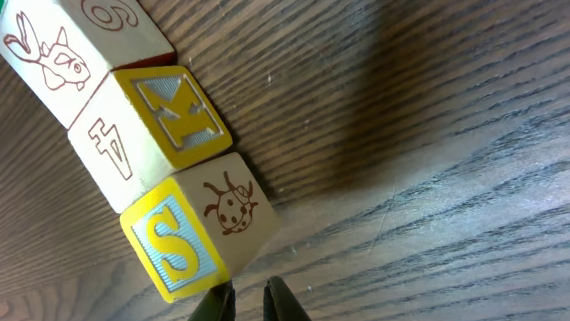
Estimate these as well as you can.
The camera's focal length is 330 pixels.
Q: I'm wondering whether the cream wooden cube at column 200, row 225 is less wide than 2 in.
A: Yes
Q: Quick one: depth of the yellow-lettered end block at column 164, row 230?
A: 4 in
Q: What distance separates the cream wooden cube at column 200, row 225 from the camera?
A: 3 in
